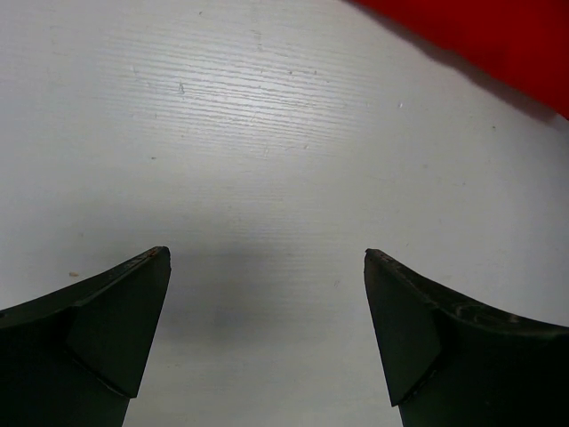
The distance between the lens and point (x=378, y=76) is 27 centimetres.
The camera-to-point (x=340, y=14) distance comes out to 26 centimetres.
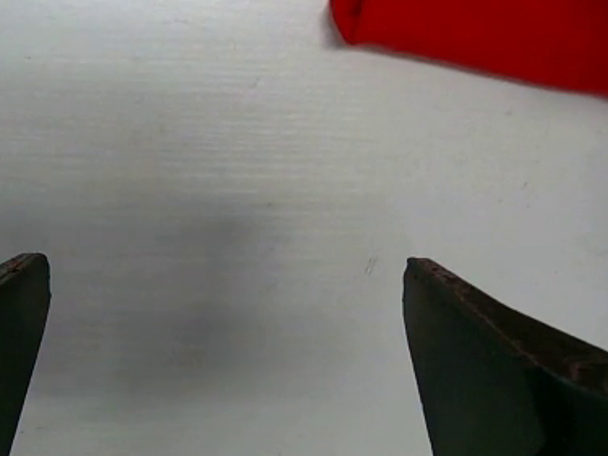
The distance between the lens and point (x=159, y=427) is 26 centimetres.
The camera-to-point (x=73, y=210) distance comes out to 22 centimetres.
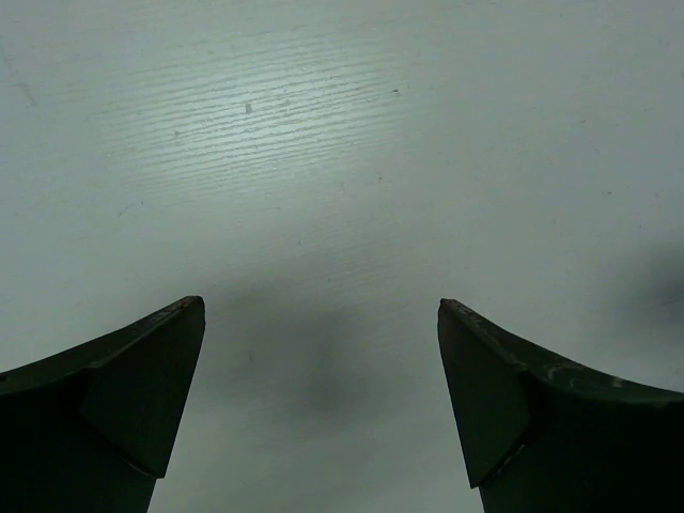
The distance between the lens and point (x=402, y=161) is 26 centimetres.
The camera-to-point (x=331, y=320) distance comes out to 27 centimetres.
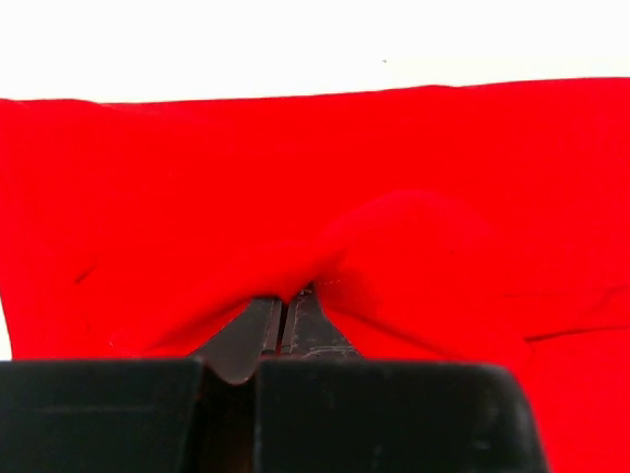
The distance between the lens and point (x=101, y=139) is 22 centimetres.
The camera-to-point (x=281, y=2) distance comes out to 24 centimetres.
